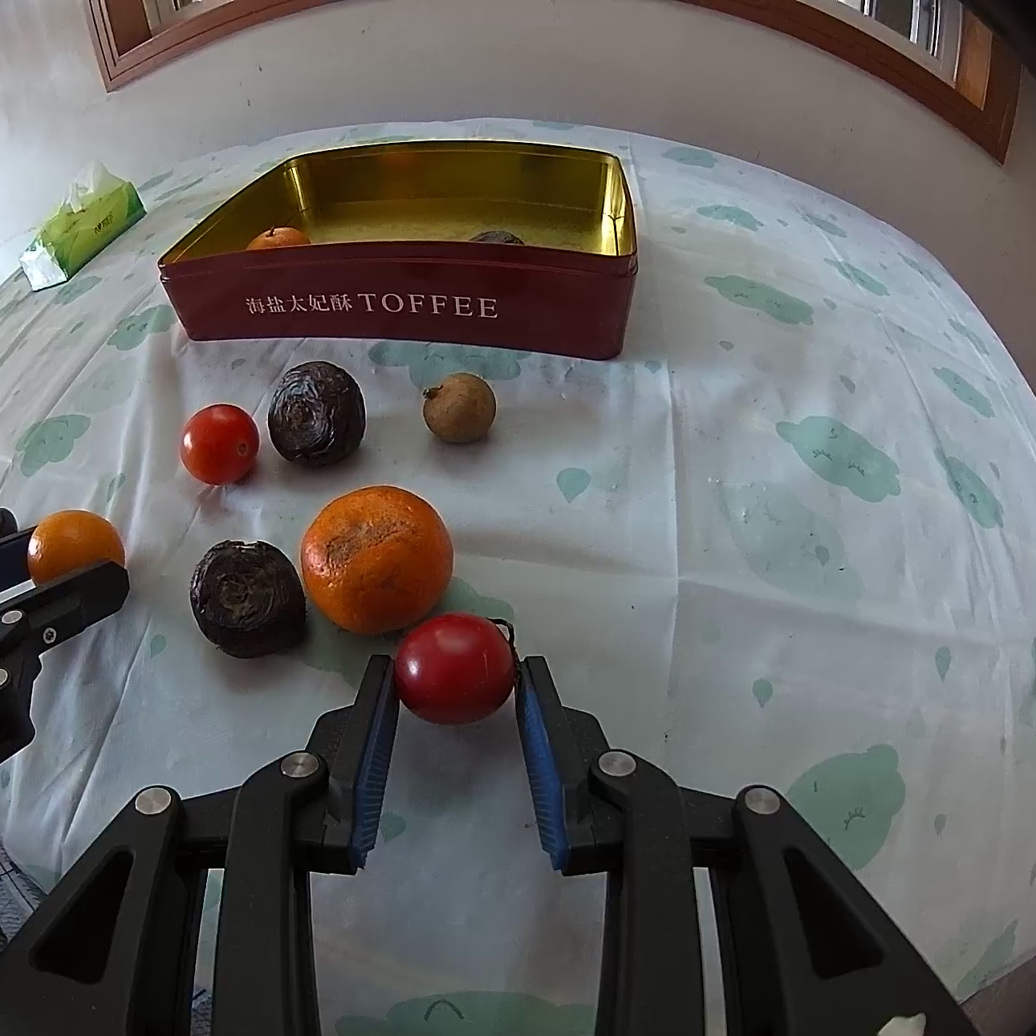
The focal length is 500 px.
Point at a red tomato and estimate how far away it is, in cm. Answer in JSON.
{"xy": [456, 664], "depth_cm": 10.7}
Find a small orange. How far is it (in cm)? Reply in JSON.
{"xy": [375, 555], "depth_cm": 12.3}
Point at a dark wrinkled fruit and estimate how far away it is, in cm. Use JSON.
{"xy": [246, 592], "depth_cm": 13.2}
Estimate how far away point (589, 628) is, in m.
0.141
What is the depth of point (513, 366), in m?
0.199
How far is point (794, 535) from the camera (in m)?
0.151
